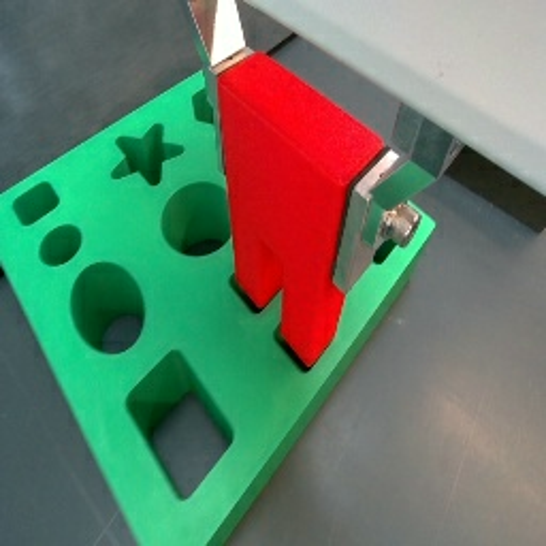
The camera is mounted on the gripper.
So how far away from us is the spot at (45, 478) in this picture? I need it in inches. Digits only.

7.9

please estimate depth for the spot at (534, 389)
I need it in inches. Digits only.

9.2

Check whether the distance from the camera to the spot at (282, 242) is below 10 inches. Answer yes or no.

yes

